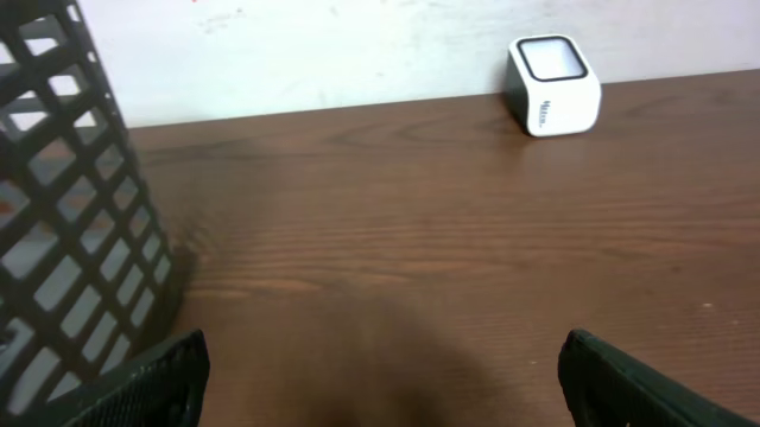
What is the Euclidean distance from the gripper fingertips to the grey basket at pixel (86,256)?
roughly 7.4 in
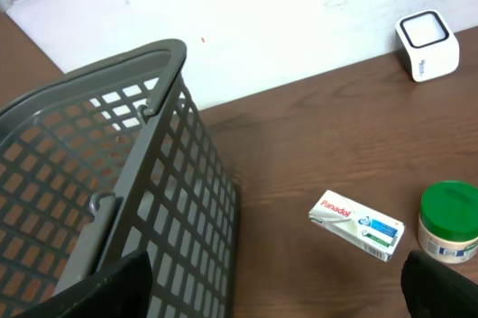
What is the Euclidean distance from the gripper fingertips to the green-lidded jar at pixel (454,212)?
roughly 11.1 in
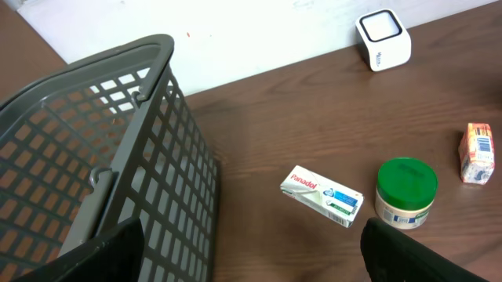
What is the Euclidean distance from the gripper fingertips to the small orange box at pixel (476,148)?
roughly 15.5 in
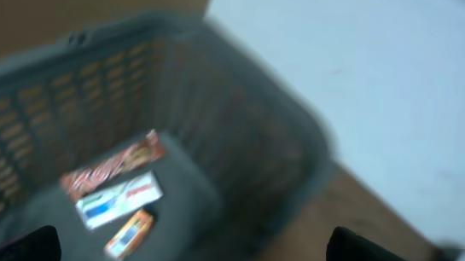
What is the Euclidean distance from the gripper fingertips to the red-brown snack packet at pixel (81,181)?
roughly 15.9 in
